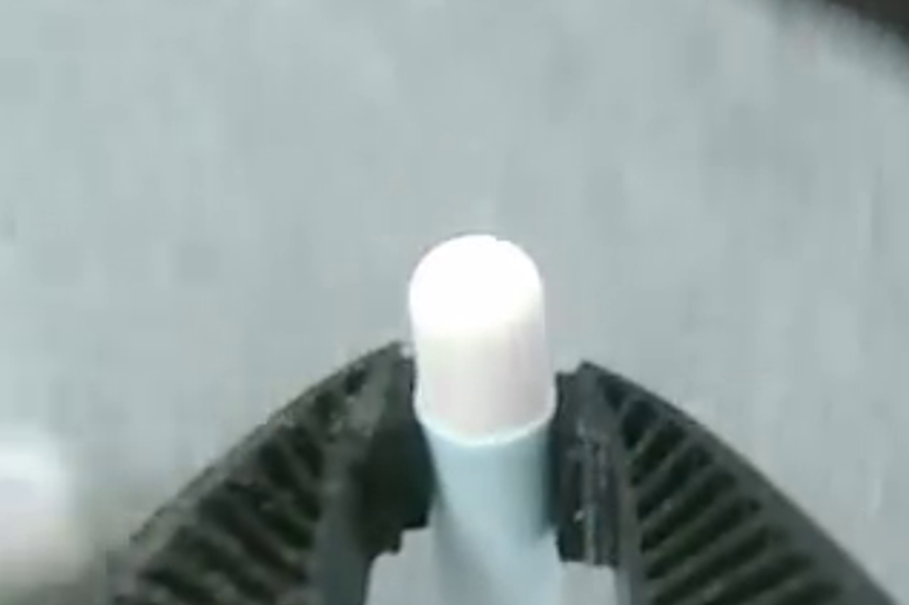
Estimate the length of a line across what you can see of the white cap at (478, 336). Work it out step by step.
Actual span ≈ 1.3 cm
Edge pixels: (414, 342), (545, 331)
Span in the image = √((545 - 414)² + (342 - 331)²) = 131 px
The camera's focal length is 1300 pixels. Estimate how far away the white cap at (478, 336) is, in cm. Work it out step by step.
Depth = focal length · actual span / span in the image = 1300 · 1.3 / 131 = 12.9 cm
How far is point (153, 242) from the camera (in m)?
0.386
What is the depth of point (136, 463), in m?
0.349
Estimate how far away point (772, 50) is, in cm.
49.2
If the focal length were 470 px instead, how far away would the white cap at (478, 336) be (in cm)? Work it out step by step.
Depth = focal length · actual span / span in the image = 470 · 1.3 / 131 = 4.7 cm
